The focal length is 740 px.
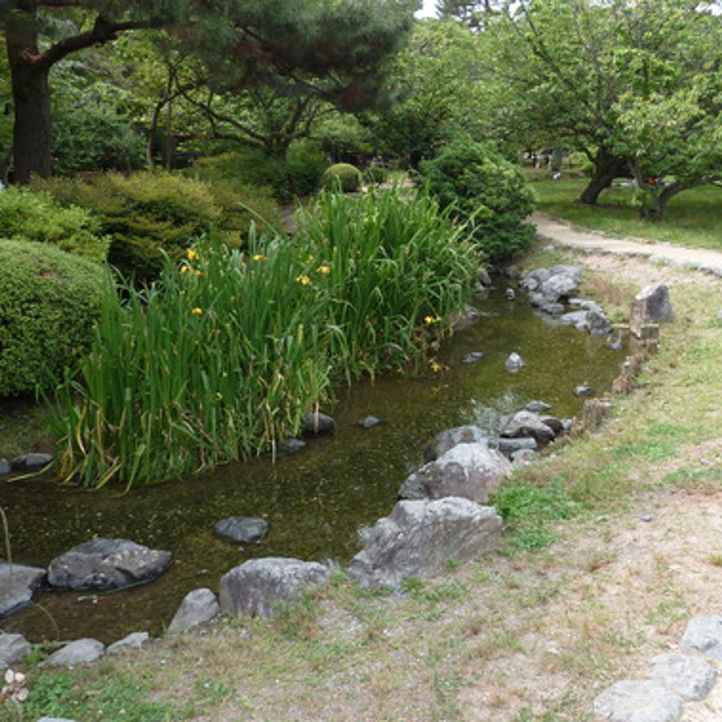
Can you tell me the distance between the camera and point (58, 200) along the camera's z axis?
630 cm

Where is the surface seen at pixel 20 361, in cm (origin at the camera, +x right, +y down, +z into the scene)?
(-187, -1, 421)

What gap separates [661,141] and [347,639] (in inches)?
369

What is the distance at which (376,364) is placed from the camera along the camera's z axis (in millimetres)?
5451

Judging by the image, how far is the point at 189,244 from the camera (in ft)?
20.3

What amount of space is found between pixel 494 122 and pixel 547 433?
8558 millimetres

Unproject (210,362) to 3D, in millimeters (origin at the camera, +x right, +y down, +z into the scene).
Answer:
(-799, 5, 4023)

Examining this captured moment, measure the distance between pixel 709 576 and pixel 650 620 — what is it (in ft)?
1.12

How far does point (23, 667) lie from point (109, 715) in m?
0.53

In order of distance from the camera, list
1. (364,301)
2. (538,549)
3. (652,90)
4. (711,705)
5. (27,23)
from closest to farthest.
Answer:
(711,705) < (538,549) < (364,301) < (27,23) < (652,90)

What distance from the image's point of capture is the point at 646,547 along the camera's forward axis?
2.67m

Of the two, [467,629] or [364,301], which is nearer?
[467,629]

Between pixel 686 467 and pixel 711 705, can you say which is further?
pixel 686 467

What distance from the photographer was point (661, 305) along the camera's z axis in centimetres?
627

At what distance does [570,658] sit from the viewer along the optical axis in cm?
210

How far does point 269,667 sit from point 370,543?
0.75m

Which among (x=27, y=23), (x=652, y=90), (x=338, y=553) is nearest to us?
(x=338, y=553)

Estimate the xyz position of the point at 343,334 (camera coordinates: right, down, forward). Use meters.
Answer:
(-0.11, -0.19, 5.04)

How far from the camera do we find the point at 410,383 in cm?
543

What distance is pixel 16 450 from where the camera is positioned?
13.9 ft

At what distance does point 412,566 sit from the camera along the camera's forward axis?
9.10 ft

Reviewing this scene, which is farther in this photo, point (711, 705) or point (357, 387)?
point (357, 387)

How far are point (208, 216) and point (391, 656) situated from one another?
5286mm
